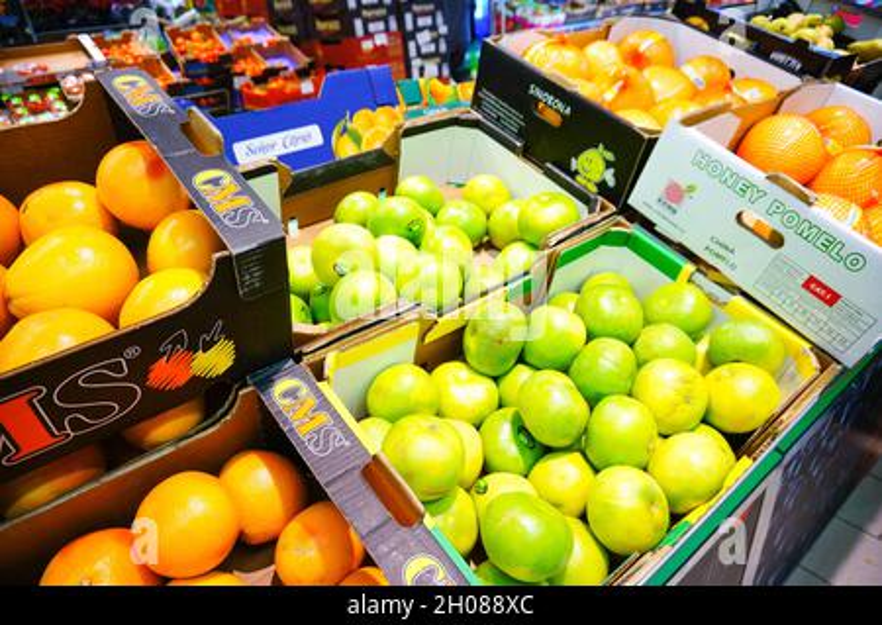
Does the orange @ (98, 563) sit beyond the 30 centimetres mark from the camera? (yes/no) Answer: Yes
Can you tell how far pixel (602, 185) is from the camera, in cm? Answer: Roughly 107.5 centimetres
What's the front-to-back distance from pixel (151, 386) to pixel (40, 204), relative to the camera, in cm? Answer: Roughly 10.6 centimetres
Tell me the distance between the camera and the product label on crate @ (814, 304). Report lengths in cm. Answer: Roughly 87.8 centimetres
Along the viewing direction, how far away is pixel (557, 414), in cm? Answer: Roughly 79.6 centimetres
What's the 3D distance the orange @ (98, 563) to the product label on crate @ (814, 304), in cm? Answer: Roughly 74.1 centimetres
